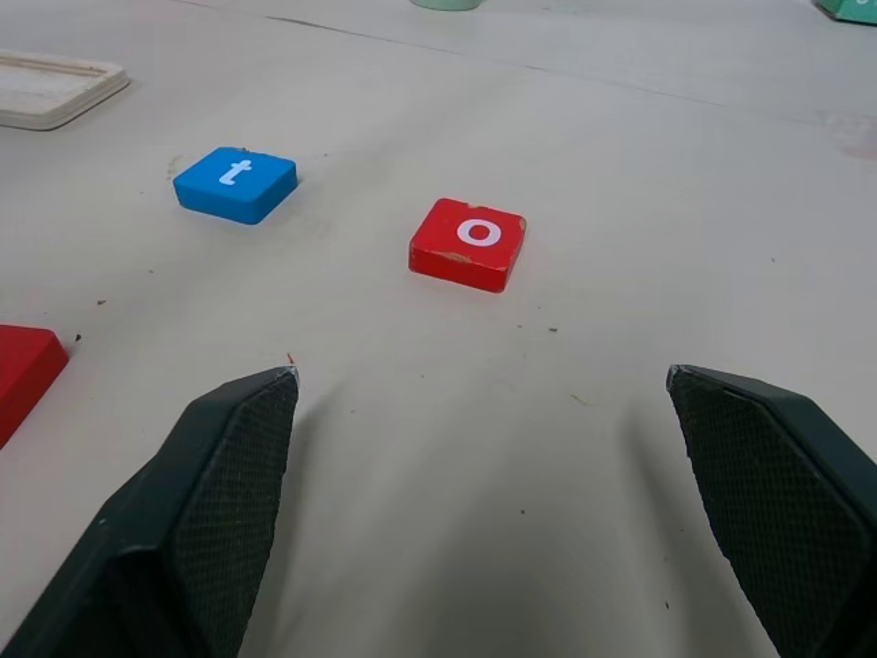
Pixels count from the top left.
Suppose the blue block near [239, 184] got nudged directly away from the red letter block near [463, 243]. Would it move to the left or right in the image?
A: right
B: left
B
If I flick the blue block near [239, 184] sideways toward whichever left-or-right border of the image is closest, does it go left or right?
A: left
B: right
A
